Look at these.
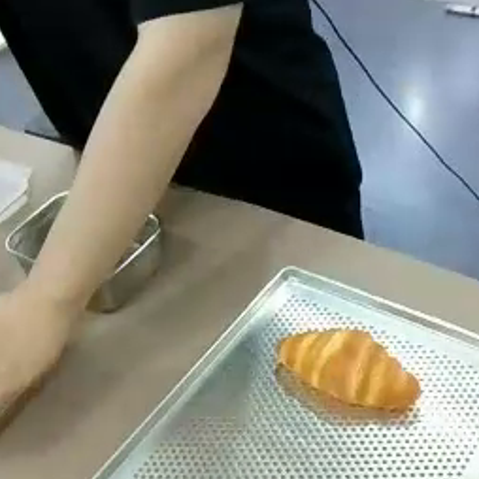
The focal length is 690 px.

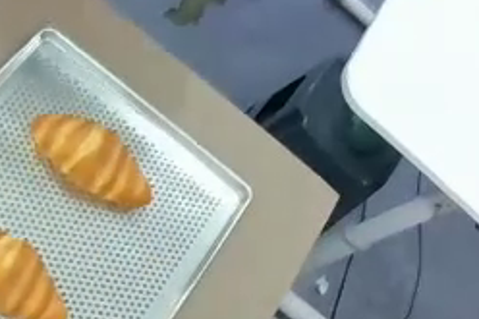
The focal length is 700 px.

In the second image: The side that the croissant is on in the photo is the left.
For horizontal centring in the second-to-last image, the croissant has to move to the left.
